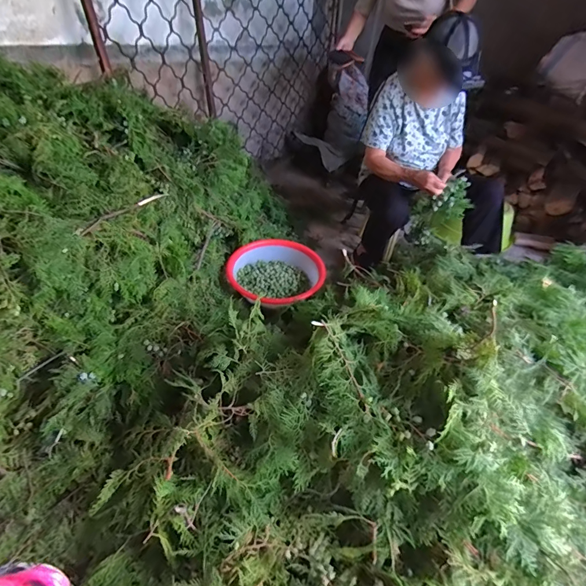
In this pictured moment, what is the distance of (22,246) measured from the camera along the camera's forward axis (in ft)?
2.785

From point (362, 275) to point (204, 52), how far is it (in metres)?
1.360

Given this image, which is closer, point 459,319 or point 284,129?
point 459,319

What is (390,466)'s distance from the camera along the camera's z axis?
63.9 centimetres

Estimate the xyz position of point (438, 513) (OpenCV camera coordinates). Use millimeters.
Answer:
(245, 372, 628)

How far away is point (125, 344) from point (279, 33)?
6.526ft

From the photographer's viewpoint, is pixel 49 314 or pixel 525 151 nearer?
pixel 49 314

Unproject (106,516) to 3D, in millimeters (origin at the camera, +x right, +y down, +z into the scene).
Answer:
(-370, 445, 740)

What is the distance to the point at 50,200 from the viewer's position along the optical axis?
99.8 cm

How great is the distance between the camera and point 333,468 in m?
0.706

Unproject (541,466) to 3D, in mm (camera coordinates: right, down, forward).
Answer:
(453, 317, 680)

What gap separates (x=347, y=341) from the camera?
0.794 meters

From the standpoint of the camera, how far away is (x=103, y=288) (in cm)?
102.2

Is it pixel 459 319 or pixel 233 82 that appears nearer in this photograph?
pixel 459 319

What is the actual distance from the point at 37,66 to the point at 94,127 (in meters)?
0.351

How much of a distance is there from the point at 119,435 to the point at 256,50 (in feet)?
6.524

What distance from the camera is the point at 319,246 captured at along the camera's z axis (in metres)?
1.817

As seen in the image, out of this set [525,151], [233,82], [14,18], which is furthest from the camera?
[525,151]

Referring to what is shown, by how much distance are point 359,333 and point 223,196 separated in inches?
35.63

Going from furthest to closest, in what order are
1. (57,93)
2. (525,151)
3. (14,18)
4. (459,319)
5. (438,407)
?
(525,151) > (14,18) > (57,93) > (459,319) > (438,407)

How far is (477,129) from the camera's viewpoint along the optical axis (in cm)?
226.5

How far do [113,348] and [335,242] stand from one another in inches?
47.23

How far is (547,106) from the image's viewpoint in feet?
6.758
